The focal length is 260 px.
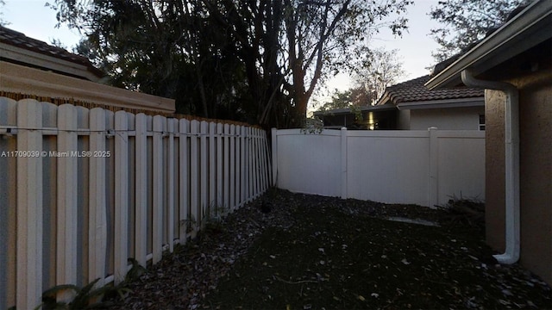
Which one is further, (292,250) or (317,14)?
(317,14)

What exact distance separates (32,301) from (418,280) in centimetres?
294

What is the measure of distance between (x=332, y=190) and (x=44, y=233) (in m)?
4.81

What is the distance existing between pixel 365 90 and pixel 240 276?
22077 mm

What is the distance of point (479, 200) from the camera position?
464cm

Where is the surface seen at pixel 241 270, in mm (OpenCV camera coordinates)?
(-335, 1141, 2604)

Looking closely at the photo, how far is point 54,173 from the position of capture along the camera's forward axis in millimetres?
1819

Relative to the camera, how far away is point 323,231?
12.3ft

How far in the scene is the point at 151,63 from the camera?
5938mm

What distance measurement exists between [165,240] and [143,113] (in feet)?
4.35

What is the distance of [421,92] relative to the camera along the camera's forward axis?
303 inches

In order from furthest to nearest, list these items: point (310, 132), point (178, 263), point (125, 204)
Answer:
point (310, 132), point (178, 263), point (125, 204)

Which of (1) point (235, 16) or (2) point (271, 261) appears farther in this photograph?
(1) point (235, 16)

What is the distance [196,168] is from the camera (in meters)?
3.26

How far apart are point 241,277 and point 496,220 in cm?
311

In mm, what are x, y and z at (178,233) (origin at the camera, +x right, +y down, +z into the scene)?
(-1095, 890, 2986)

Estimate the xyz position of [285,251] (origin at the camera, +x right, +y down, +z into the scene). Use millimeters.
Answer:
(105, 1119, 3080)

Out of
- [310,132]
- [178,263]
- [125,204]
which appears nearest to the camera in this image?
[125,204]

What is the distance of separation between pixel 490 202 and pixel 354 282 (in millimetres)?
2314

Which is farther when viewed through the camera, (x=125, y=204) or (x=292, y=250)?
(x=292, y=250)

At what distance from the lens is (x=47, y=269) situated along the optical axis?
177 cm

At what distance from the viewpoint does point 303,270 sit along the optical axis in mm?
2617

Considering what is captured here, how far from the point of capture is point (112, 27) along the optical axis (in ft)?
17.7
